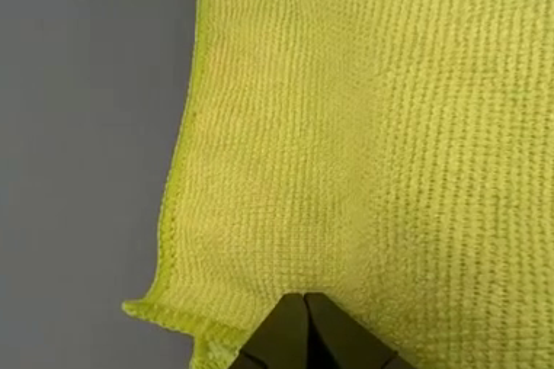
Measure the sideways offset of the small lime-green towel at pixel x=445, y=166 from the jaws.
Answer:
Close to 2.4 cm to the right.
